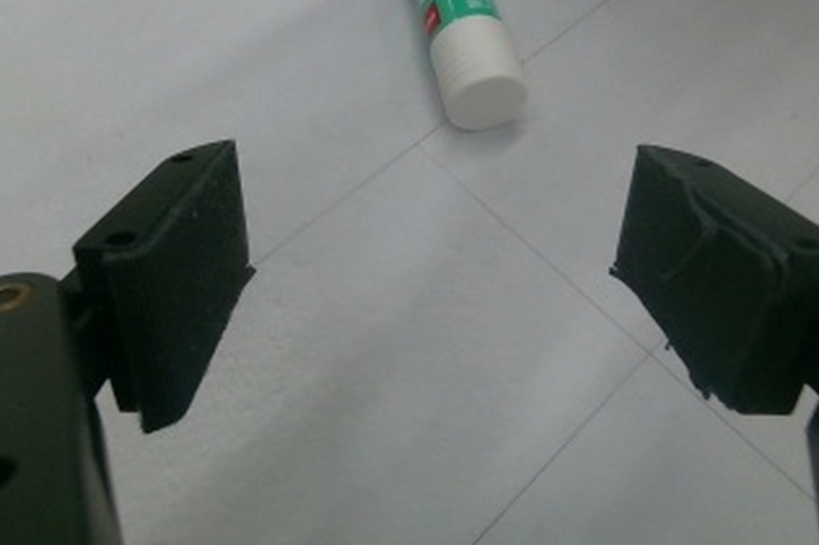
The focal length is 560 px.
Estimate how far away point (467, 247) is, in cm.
16.6
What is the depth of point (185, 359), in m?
0.083
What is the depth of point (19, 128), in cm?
18.9
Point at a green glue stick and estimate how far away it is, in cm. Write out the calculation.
Pixel: (475, 58)
Edges: (427, 30), (497, 10)
Size in pixels = sqrt((497 - 427)^2 + (30 - 10)^2) = 73 px
Real size ≈ 2.3 cm
Distance from the camera = focal length * real size / size in pixels = 560 * 2.3 / 73 = 17.6 cm
